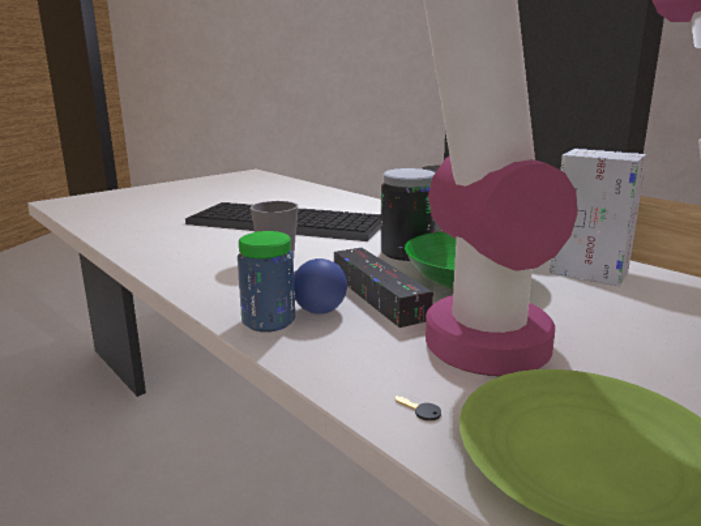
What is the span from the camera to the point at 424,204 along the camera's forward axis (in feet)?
2.70

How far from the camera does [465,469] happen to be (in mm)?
423

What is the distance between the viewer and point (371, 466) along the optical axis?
45.7 cm

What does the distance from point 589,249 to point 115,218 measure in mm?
856

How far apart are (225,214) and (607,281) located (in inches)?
26.11

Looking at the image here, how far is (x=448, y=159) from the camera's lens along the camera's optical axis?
57.0 centimetres

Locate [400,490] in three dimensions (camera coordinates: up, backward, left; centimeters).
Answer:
(-17.3, -43.5, -3.8)

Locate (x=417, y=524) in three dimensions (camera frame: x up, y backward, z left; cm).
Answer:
(-67.8, -148.4, -17.3)

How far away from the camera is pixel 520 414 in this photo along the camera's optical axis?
0.48 m

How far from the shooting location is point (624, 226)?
2.386 ft

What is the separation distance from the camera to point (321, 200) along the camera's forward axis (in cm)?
122.7

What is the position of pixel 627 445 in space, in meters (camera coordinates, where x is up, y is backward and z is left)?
(-0.142, -0.441, -0.215)

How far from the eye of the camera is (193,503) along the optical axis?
155.6 centimetres

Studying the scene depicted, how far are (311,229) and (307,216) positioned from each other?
76 mm

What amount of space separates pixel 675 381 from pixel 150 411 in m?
1.78

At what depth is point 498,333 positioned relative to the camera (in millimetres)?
552
